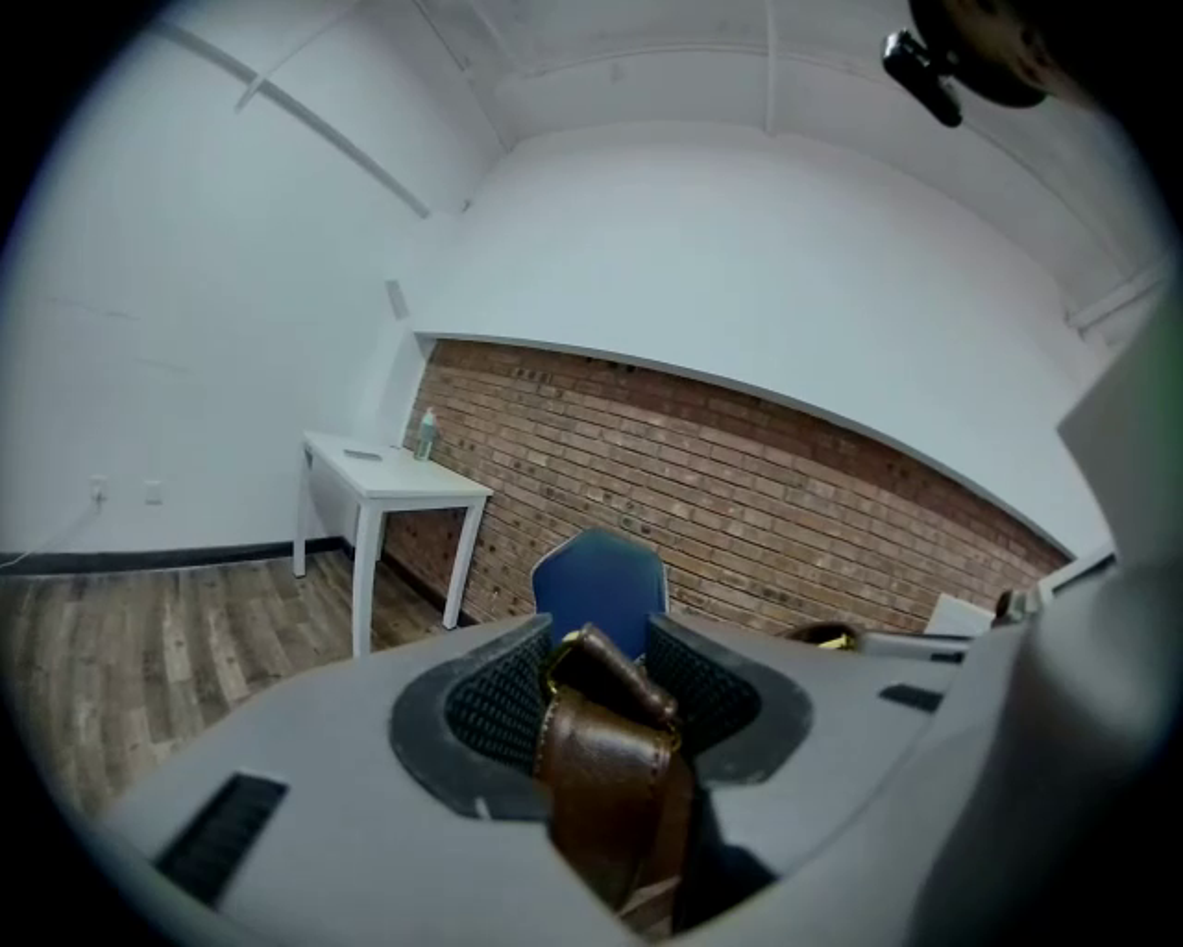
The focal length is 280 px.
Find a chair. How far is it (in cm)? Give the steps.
Pixel: (599, 576)
Opposite edges: (533, 574), (668, 606)
Apparent size = sqrt((668 - 533)**2 + (606 - 574)**2) = 139 px
Physical size ~ 43.3 cm
Depth = focal length * physical size / apparent size = 280 * 43.3 / 139 = 87.2 cm
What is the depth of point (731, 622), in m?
0.879
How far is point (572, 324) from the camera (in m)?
1.005
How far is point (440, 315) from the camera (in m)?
1.254
